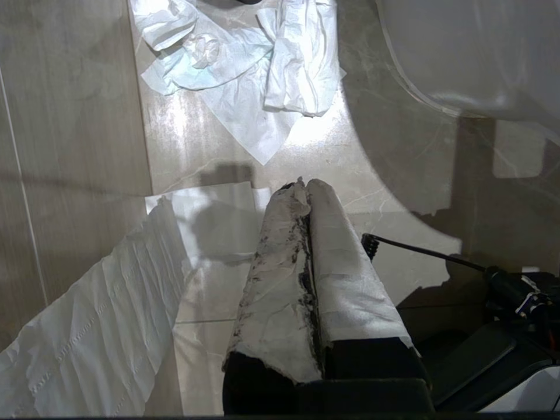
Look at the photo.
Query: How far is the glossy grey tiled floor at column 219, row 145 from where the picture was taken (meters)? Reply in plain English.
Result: The estimated depth of the glossy grey tiled floor at column 219, row 145 from the camera is 0.549 m.
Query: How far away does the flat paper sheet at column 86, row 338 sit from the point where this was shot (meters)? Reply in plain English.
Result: In this image, the depth of the flat paper sheet at column 86, row 338 is roughly 0.185 m.
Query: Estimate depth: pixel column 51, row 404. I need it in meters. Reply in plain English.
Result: The camera is separated from pixel column 51, row 404 by 0.147 m.
